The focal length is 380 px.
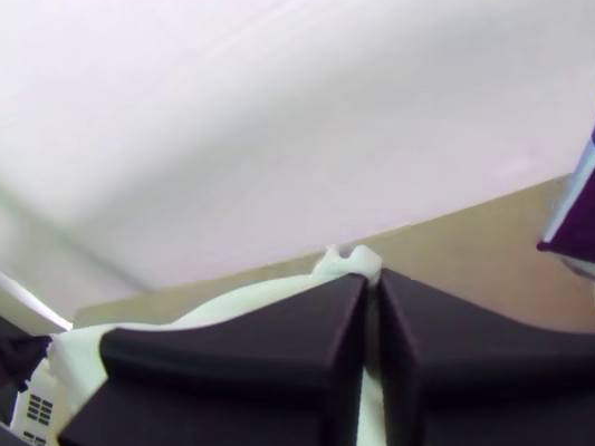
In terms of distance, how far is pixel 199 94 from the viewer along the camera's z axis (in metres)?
0.347

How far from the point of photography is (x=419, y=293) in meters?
0.071

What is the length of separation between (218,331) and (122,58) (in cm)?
35.4

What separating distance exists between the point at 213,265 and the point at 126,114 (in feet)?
0.962

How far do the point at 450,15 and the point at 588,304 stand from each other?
0.242 meters

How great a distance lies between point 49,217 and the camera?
22.56 inches

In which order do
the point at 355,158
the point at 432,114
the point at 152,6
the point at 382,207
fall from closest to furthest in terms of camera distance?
the point at 152,6 < the point at 432,114 < the point at 355,158 < the point at 382,207

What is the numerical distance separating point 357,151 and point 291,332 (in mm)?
341

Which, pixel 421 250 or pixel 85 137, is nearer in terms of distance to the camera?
pixel 421 250

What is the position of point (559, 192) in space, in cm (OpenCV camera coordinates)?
(20.5, -2.0, 25.1)

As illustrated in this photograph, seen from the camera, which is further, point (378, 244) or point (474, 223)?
point (378, 244)

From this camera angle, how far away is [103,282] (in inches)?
28.85

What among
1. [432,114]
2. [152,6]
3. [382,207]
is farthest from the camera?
[382,207]

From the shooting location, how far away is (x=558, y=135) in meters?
0.313

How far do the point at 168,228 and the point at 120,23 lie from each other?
1.013 ft

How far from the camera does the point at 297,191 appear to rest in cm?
43.8

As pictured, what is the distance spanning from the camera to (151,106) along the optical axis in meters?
0.364

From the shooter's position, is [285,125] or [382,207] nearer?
[285,125]

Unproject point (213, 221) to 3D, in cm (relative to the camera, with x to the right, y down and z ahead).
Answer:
(-11.3, -0.1, 50.9)

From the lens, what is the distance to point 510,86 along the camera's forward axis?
288mm

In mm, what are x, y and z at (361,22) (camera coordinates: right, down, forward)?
(45, -157, 269)

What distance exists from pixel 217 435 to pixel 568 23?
13.85 inches

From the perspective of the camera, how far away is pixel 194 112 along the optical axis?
1.198 ft
